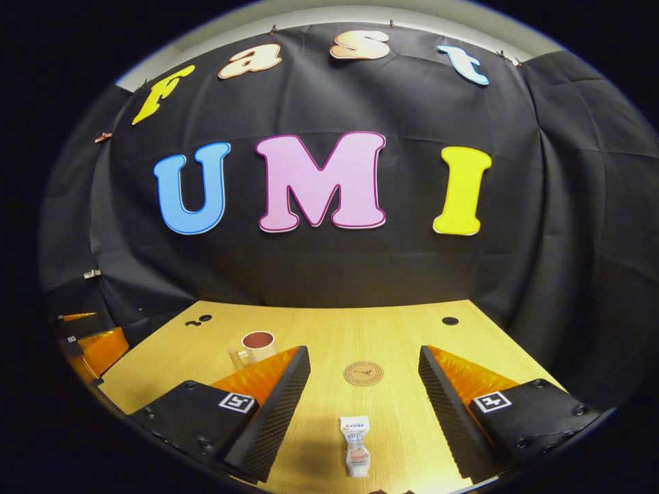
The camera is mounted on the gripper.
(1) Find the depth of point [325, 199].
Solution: about 593 millimetres
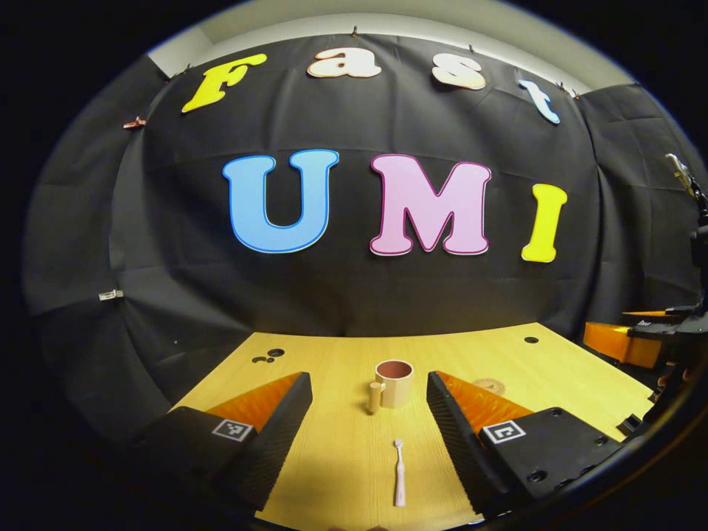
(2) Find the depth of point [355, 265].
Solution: about 654 millimetres
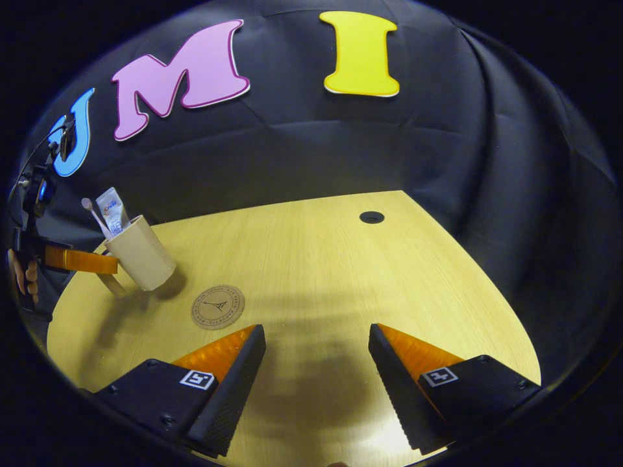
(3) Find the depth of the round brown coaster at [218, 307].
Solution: about 273 millimetres
